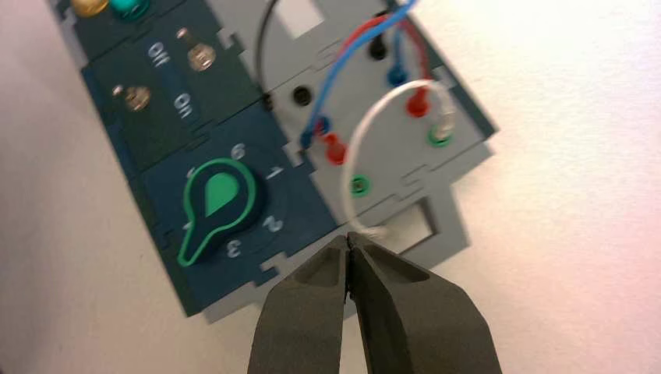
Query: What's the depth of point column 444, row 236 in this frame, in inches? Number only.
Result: 7.6
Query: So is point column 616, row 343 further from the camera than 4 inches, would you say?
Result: yes
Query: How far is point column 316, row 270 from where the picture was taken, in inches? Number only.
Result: 3.8
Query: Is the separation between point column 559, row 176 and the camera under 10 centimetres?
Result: no
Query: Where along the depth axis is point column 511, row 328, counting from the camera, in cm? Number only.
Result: 23.4
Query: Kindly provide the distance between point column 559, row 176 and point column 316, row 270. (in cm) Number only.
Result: 23.4
